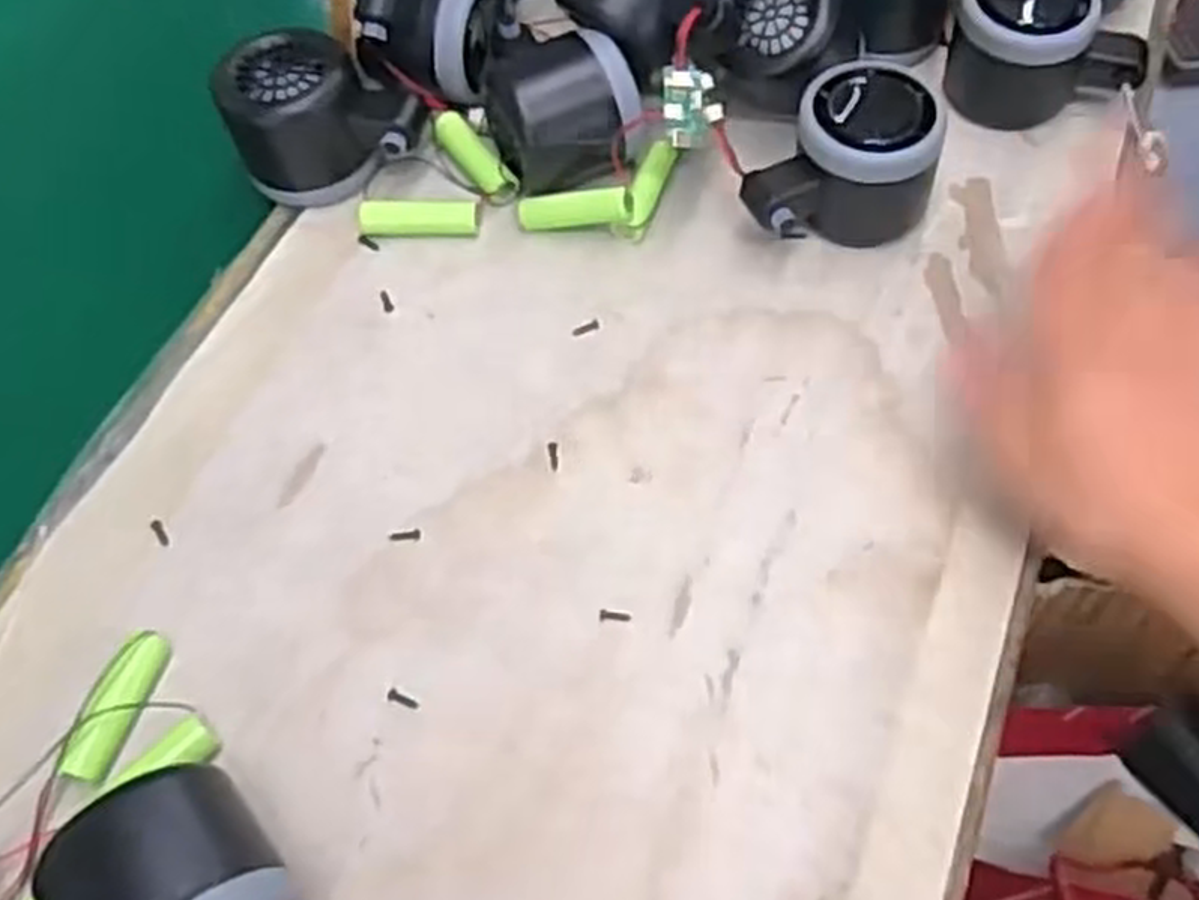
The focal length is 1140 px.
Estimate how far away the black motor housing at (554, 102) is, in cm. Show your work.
Opposite edges: (564, 34), (564, 192)
True span ≈ 6.6 cm
Apparent span = 192 - 34 = 158 px
Depth = focal length · true span / apparent span = 1140 · 6.6 / 158 = 47.6 cm
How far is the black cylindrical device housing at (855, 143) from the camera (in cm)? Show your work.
Opposite edges: (743, 176), (936, 175)
True span ≈ 8.0 cm
Apparent span = √((936 - 743)² + (176 - 175)²) = 193 px
Depth = focal length · true span / apparent span = 1140 · 8.0 / 193 = 47.3 cm
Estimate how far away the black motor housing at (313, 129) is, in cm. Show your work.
Opposite edges: (237, 45), (365, 188)
True span ≈ 8.2 cm
Apparent span = √((365 - 237)² + (188 - 45)²) = 192 px
Depth = focal length · true span / apparent span = 1140 · 8.2 / 192 = 48.7 cm
